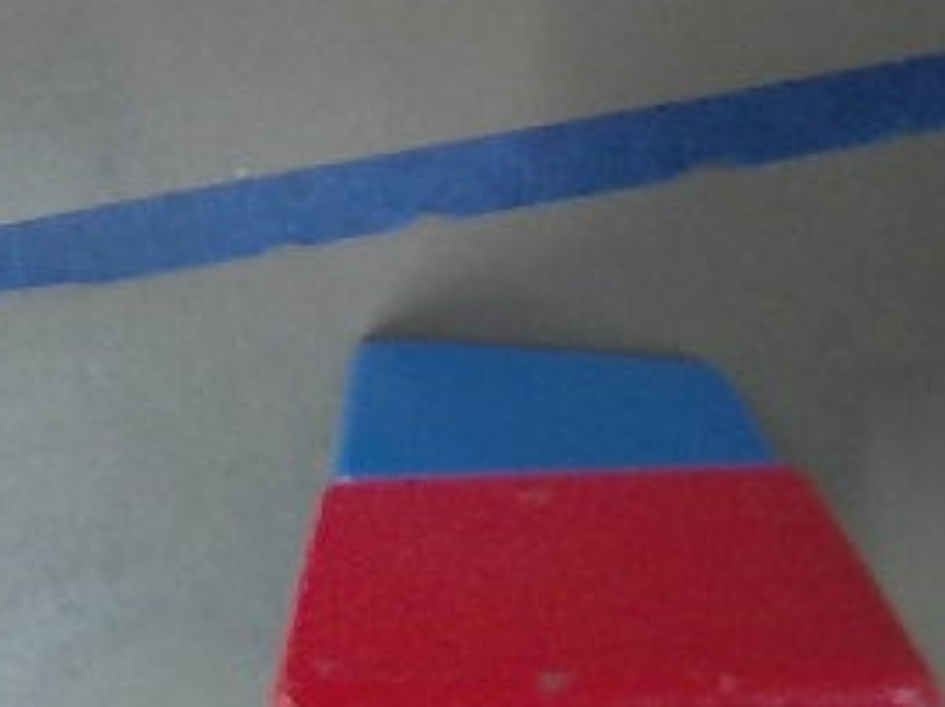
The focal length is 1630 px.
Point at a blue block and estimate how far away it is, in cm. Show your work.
Position in the image: (435, 407)
Opposite edges: (348, 409), (743, 409)
Size in the image = 743 - 348 = 395 px
True size ≈ 5.0 cm
Depth = focal length * true size / size in the image = 1630 * 5.0 / 395 = 20.6 cm
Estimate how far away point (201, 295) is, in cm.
20.9
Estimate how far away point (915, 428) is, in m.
0.22
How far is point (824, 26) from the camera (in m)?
0.20
